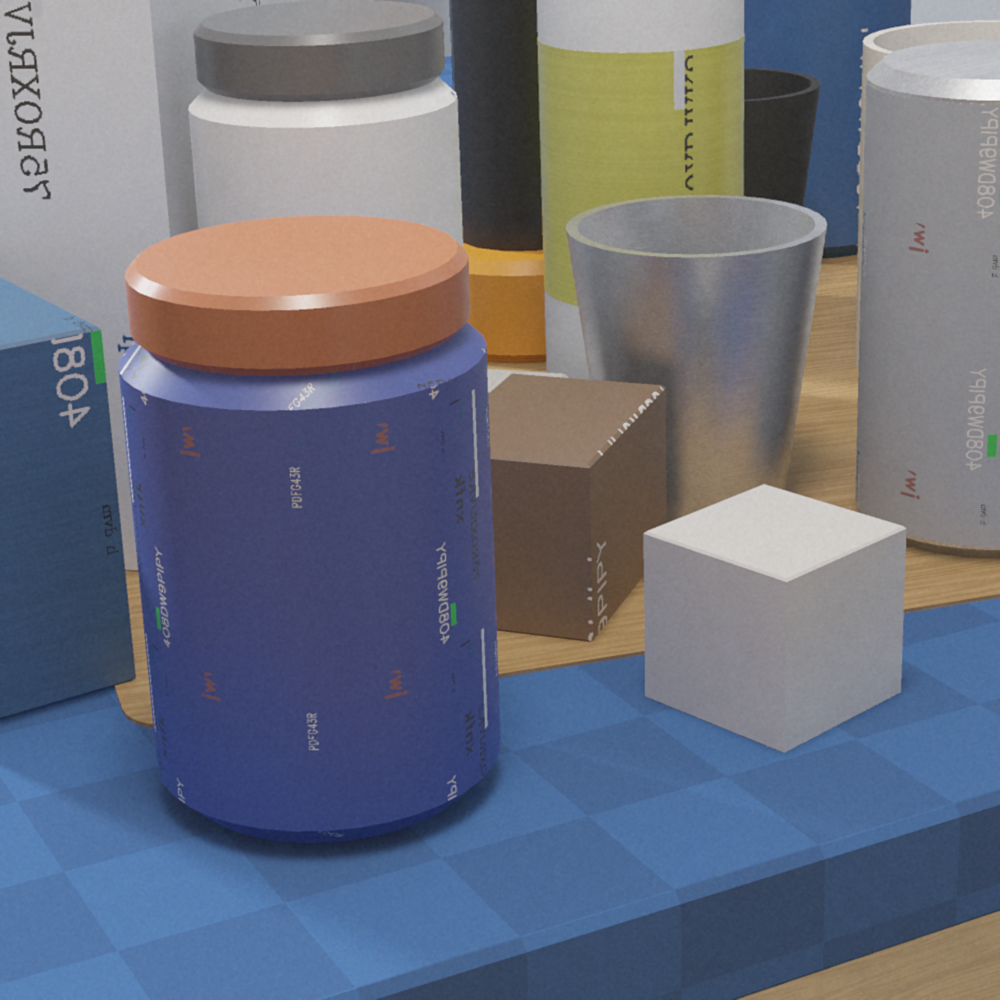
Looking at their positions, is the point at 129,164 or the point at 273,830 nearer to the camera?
the point at 273,830

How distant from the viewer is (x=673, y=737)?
0.481 m

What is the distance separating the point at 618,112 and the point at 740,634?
208 mm

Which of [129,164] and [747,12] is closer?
[129,164]

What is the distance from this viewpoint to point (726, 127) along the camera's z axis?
0.638 m

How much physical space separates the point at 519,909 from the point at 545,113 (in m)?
0.297

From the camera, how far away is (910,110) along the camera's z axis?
53.4cm

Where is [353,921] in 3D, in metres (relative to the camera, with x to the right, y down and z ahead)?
(-0.027, 0.079, 0.415)

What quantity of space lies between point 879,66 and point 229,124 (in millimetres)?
164

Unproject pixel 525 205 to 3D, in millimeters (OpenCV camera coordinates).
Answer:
(8, -97, 731)

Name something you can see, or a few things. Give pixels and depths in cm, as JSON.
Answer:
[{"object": "cup", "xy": [704, 327], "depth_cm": 56.3}, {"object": "box", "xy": [572, 498], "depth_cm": 51.4}]

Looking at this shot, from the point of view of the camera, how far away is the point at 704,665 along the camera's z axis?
48.2cm

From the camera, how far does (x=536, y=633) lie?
1.739 ft

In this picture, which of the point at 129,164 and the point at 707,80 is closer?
the point at 129,164

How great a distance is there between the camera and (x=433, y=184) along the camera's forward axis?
0.522 m

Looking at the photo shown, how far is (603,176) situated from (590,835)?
25.0 centimetres

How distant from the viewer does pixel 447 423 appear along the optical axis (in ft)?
1.372

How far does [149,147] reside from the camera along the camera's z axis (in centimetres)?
53.5
